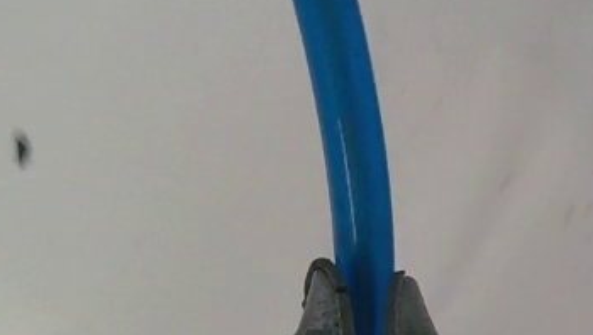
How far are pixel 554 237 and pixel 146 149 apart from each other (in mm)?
161

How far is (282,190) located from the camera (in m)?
0.268

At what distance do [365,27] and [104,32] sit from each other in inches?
3.49

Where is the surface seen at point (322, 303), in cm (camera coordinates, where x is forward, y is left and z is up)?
(12.3, -0.5, -2.3)

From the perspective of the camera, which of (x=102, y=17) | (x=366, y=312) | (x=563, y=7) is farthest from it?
(x=563, y=7)

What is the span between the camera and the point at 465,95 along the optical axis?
0.900 ft

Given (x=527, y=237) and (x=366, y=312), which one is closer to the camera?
(x=366, y=312)

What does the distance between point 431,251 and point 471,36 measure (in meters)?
0.083

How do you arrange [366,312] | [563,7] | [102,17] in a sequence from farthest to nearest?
[563,7] → [102,17] → [366,312]

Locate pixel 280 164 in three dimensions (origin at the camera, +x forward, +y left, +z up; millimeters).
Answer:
(267, 5, 1)

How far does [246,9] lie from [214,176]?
2.35 inches

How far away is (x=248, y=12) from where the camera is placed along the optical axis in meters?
0.261

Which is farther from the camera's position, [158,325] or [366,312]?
[158,325]

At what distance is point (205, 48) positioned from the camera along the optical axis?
26.0 cm

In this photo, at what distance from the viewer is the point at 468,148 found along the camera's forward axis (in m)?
0.276

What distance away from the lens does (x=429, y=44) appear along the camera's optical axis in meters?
0.270

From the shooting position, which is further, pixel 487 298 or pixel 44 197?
pixel 487 298

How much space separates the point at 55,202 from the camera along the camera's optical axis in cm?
25.8

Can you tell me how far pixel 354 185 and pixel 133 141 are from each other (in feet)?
0.468

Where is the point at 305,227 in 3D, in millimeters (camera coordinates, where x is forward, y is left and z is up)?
(271, -4, -22)

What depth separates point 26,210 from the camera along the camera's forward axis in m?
0.258

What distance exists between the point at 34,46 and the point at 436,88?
0.458 ft

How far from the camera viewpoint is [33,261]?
259 millimetres
